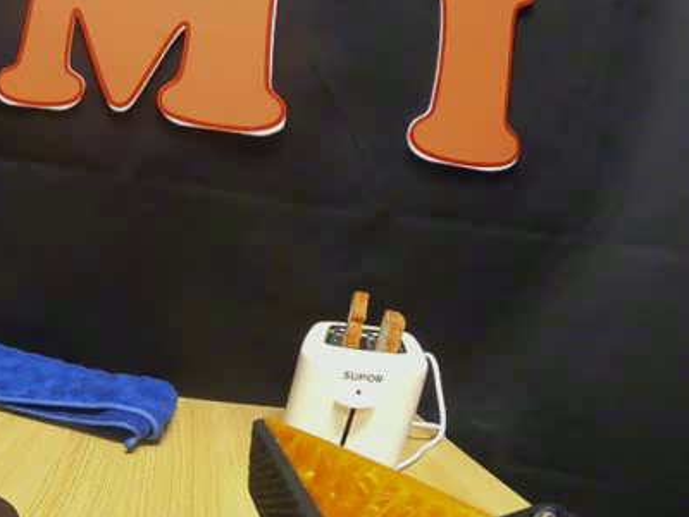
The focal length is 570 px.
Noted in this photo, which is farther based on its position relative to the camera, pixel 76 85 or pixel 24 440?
pixel 76 85

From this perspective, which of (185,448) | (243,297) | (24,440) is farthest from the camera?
(243,297)

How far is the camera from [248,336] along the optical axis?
61.5 cm

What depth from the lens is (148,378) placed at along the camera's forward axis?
568 mm

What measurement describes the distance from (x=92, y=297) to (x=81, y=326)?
0.043 metres

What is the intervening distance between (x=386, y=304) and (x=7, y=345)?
0.448 m

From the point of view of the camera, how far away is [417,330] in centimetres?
63.8

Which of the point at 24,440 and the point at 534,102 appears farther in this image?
the point at 534,102

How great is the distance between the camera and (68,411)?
0.466 meters

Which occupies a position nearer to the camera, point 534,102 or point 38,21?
point 38,21

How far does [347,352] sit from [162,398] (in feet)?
0.729

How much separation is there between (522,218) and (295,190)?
0.277 m

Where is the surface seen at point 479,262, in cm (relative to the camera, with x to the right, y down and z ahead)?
(16.1, 0.9, 63.8)

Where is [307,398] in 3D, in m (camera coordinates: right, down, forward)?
(-0.023, 0.131, 0.451)

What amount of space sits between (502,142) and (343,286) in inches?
10.19

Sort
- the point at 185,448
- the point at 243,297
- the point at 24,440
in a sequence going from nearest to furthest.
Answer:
the point at 24,440 → the point at 185,448 → the point at 243,297

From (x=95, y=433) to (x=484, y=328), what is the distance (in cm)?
45.0

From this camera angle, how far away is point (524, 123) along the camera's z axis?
2.037 feet

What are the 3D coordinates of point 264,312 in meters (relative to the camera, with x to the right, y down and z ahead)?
(-0.087, 0.068, 0.610)

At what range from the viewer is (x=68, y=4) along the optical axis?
501 millimetres

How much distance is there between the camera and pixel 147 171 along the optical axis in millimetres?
553

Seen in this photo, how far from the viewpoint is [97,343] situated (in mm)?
582

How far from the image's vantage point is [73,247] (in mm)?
553
